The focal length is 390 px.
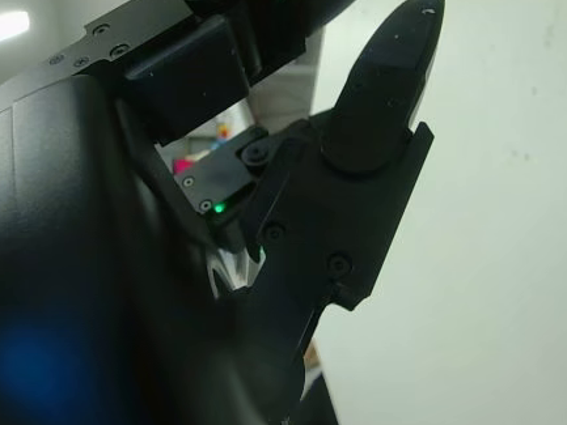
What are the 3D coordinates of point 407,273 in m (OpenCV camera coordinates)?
(0.131, 0.064, 0.440)

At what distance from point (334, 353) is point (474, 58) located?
0.510m

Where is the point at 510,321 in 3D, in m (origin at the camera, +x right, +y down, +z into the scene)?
(0.161, 0.077, 0.307)

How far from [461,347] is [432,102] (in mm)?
218

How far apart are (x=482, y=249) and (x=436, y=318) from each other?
0.098 m

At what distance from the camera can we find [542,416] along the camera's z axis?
0.286 m

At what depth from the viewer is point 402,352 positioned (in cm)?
46.2

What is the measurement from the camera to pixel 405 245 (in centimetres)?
43.9

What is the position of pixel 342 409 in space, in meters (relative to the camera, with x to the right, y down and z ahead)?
(0.090, 0.311, 0.657)

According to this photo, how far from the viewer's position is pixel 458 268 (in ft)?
1.171

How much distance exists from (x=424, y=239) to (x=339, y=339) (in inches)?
12.14

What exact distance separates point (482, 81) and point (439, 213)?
0.122 meters

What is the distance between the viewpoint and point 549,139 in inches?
10.33

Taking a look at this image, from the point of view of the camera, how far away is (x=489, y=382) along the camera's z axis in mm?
333

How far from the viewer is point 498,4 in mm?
289

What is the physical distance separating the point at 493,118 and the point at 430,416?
29.3 centimetres

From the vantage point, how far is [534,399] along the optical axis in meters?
0.290

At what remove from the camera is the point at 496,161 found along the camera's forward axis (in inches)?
12.03
